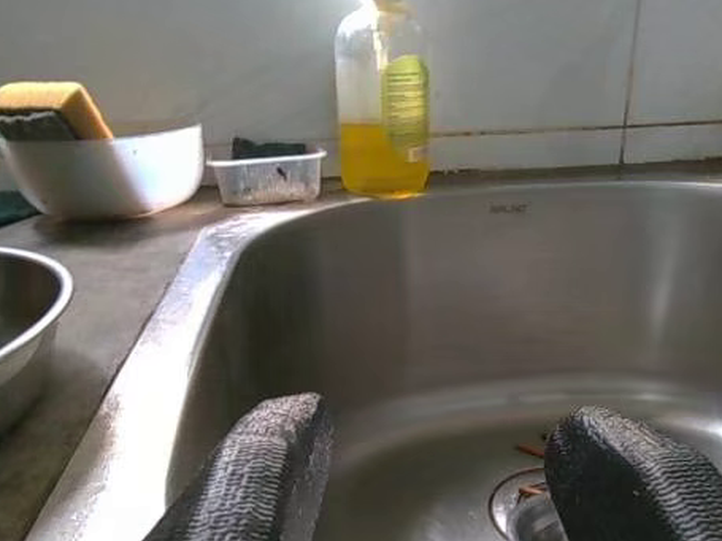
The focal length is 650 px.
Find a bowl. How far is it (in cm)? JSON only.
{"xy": [126, 176], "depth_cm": 40.9}
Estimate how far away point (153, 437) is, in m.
0.185
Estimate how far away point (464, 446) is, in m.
0.525
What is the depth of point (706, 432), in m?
0.524
